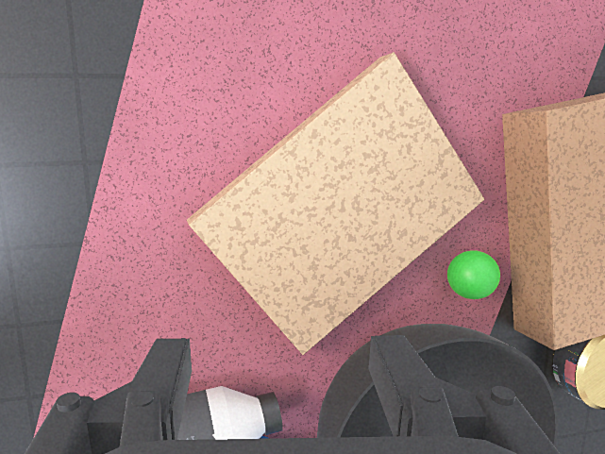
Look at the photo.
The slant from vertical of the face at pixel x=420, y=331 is 9 deg.
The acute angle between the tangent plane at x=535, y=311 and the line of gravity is 0 deg.
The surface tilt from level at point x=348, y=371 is 76 deg.
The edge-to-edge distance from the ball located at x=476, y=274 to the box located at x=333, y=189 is 2.8 cm.
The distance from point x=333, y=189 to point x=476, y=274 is 13.4 cm.
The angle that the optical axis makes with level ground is 70 deg.
